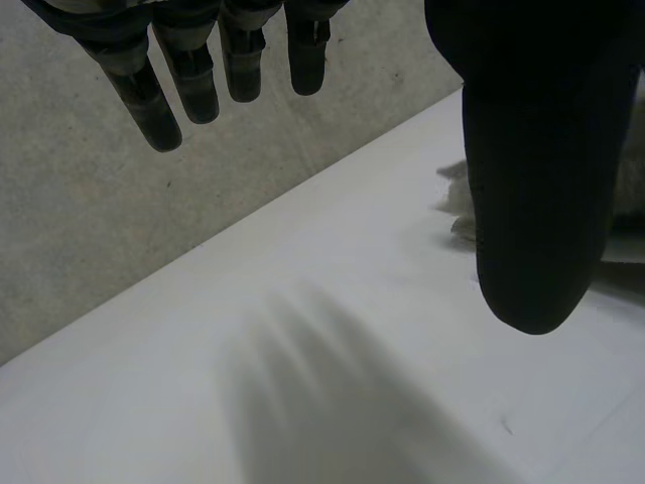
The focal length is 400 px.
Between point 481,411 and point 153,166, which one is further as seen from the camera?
point 153,166

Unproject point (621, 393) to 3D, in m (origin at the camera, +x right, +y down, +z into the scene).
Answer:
(0.159, 0.079, 0.209)

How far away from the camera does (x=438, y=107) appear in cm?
70.0

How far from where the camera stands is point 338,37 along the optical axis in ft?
2.06

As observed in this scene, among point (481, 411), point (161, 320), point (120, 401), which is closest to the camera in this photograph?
point (481, 411)

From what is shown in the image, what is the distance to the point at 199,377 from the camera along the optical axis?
361 mm

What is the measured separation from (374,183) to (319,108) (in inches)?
7.44

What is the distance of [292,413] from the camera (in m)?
0.28

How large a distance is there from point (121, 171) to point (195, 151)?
104 millimetres

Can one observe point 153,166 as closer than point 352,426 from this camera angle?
No

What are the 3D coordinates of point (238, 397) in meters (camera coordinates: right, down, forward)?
(-0.069, 0.124, 0.322)

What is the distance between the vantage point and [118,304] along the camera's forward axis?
55.6 cm

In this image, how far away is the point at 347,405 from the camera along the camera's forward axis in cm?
27.1

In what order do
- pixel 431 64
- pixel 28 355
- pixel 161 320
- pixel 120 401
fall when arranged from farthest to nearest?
pixel 431 64
pixel 28 355
pixel 161 320
pixel 120 401

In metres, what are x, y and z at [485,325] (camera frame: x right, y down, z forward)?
(0.114, 0.057, 0.279)

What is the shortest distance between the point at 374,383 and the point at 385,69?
1.859 feet

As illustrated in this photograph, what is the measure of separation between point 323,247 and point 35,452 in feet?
1.11

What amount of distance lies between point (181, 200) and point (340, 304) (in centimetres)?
34.3

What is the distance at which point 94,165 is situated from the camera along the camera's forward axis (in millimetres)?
531

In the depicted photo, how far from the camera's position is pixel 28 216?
515 mm

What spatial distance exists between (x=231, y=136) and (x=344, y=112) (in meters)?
0.19

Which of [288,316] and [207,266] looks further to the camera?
[207,266]

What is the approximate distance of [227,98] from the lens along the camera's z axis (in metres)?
0.58
